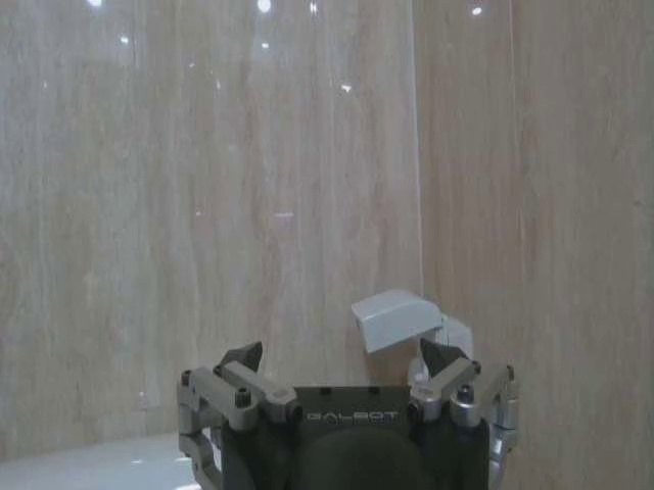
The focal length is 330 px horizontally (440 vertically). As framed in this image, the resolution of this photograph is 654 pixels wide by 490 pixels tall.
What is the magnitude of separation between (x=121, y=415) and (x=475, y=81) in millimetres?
639

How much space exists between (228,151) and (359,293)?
0.938ft

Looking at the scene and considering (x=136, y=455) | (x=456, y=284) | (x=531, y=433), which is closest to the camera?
(x=531, y=433)

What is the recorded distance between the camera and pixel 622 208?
0.833 feet

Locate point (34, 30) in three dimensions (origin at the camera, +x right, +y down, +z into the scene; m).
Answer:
(-0.475, -0.269, 0.524)

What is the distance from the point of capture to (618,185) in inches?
10.09

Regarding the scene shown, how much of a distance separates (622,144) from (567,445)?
204 mm

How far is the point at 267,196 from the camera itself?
1.843ft

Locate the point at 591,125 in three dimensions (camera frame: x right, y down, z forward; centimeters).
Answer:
(21.7, -8.2, 27.7)

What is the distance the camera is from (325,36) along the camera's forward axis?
0.582 m

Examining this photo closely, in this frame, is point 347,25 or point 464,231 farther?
point 347,25

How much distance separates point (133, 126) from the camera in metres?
0.534

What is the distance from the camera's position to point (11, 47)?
0.519 metres

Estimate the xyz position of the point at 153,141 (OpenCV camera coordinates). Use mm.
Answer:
(-291, -139, 538)

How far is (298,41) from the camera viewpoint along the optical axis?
22.64 inches

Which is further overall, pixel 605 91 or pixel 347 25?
pixel 347 25

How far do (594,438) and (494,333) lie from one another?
0.450 feet

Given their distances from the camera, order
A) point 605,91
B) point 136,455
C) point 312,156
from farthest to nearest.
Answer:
point 312,156 → point 136,455 → point 605,91

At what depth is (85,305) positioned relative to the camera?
51.7cm

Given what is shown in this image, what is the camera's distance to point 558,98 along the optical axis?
0.309 metres

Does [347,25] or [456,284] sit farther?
[347,25]

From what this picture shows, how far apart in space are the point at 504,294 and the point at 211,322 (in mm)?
432
